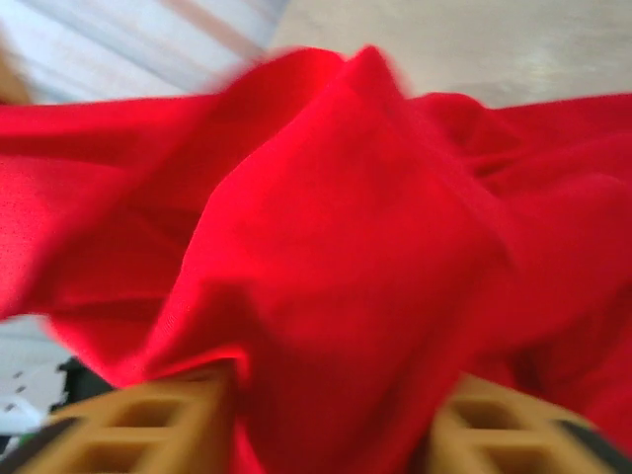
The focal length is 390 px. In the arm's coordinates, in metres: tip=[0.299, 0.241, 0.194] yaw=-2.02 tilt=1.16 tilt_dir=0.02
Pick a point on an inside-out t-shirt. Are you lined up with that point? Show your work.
Inside-out t-shirt: pixel (336, 247)
Spot straight below the gripper: (316, 374)
Offset right in the image ≈ 0.024 m
Offset up in the image ≈ 0.019 m
Image right, in the arm's axes = (cos(yaw), sin(yaw)) = (cos(-2.02), sin(-2.02)) = (-0.434, -0.901)
Image up, in the arm's axes = (-sin(yaw), cos(yaw)) = (0.901, -0.434)
Move = offset right × image right + offset up × image up = 0.024 × (-0.434, -0.901) + 0.019 × (0.901, -0.434) = (0.007, -0.030) m
New position = tip + move = (0.299, 0.241) + (0.007, -0.030) = (0.306, 0.211) m
Length of the move = √(0.007² + (-0.030)²) = 0.031 m
Lined up (within 0.02 m)? 0.031 ≥ 0.02, so no
